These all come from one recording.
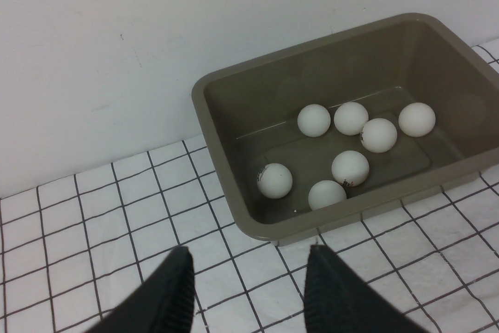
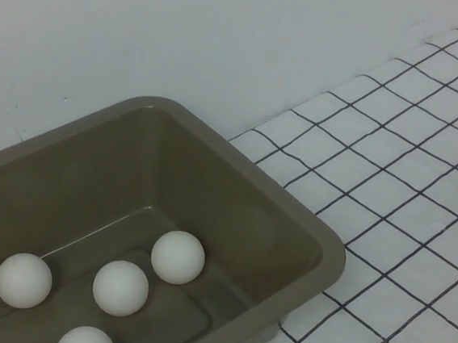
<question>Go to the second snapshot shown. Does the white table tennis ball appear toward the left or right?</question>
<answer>left</answer>
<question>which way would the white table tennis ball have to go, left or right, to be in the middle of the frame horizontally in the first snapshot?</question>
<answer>left</answer>
